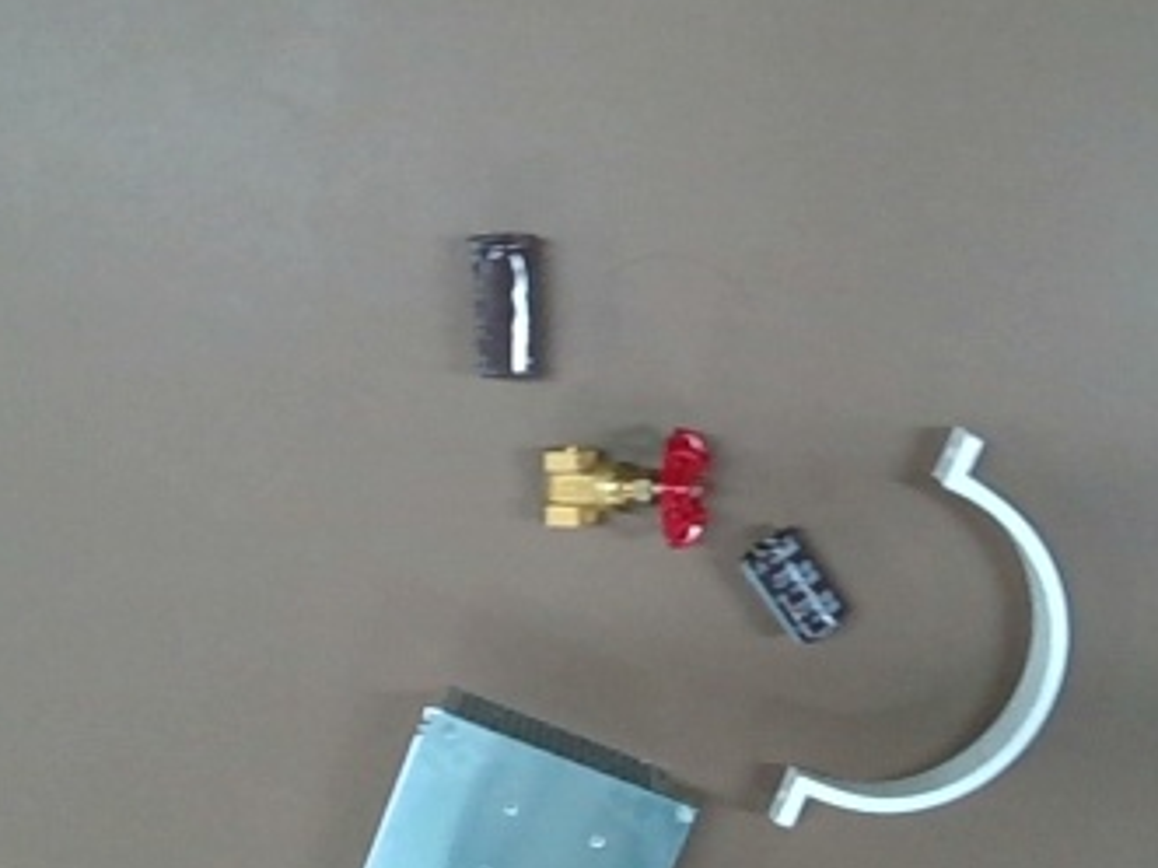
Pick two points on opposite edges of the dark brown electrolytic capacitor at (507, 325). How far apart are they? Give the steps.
Physical size ≈ 6.1 cm
Edge pixels: (507, 236), (507, 376)
Apparent size = 376 - 236 = 140 px
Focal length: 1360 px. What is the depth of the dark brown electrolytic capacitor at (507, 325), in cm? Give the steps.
Depth = focal length * physical size / apparent size = 1360 * 6.1 / 140 = 59.3 cm
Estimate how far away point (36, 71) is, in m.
0.597
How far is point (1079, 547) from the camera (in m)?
0.625
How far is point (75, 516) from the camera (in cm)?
63.1
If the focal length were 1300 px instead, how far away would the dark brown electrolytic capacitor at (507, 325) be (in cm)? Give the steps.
Depth = focal length * physical size / apparent size = 1300 * 6.1 / 140 = 56.6 cm
